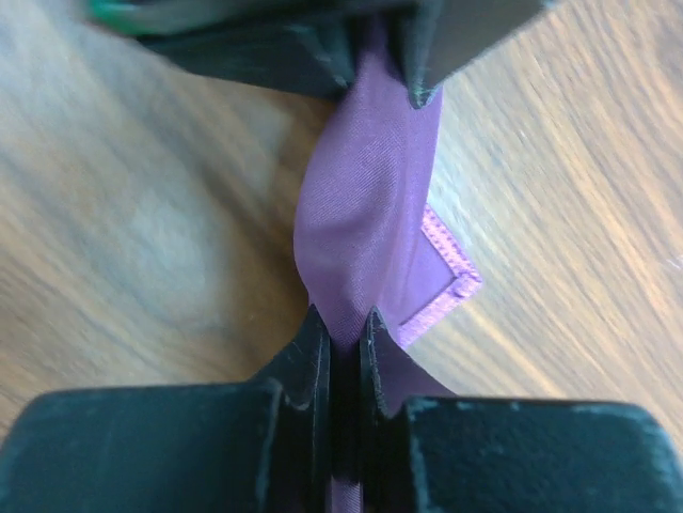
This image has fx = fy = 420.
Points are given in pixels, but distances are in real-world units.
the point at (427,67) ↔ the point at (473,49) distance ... 11 millimeters
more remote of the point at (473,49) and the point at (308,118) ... the point at (308,118)
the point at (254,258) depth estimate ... 151 millimeters
